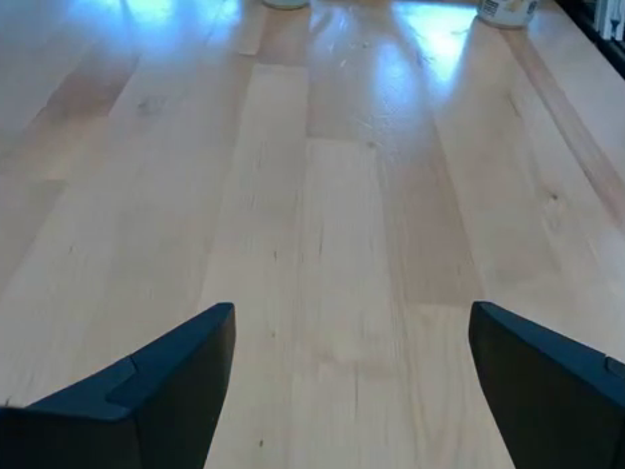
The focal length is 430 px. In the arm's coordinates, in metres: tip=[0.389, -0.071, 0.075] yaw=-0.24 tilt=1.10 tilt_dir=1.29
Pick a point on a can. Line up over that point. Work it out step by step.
Can: at (506, 19)
Spot straight below the gripper: (318, 438)
Gap right in the picture ≈ 0.194 m
Gap up in the picture ≈ 0.401 m
Picture right, in the arm's axes = (cos(yaw), sin(yaw)) = (cos(-0.24), sin(-0.24)) = (0.971, -0.238)
Picture up, in the arm's axes = (-sin(yaw), cos(yaw)) = (0.238, 0.971)
Move = gap right × picture right + gap up × picture up = 0.194 × (0.971, -0.238) + 0.401 × (0.238, 0.971) = (0.284, 0.343) m
Target = tip + move = (0.389, -0.071) + (0.284, 0.343) = (0.673, 0.272) m
Distance to move = √(0.284² + 0.343²) = 0.445 m
Lined up before moving (within 0.02 m)? 0.445 ≥ 0.02, so no
